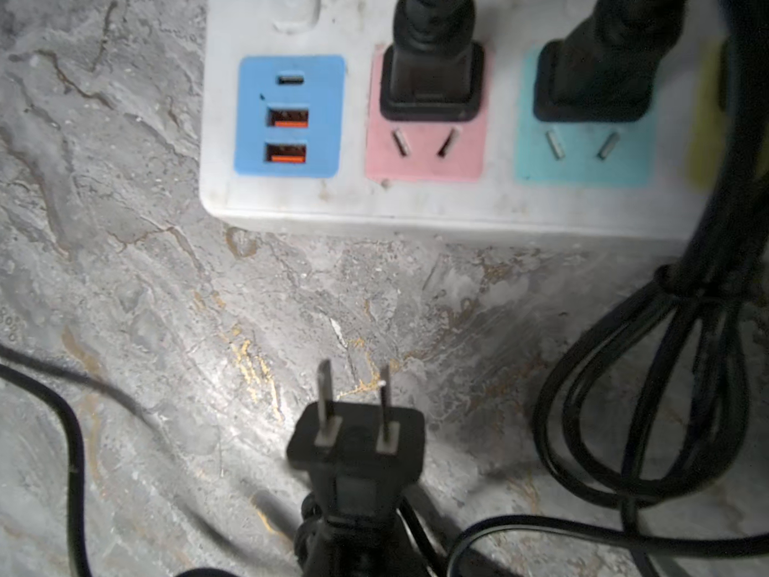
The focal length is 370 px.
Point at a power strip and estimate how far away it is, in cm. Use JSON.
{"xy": [504, 178], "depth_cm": 10.4}
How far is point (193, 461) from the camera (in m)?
0.16
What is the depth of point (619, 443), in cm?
13.0
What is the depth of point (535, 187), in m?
0.10
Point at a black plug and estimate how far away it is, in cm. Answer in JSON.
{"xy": [597, 70], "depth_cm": 8.4}
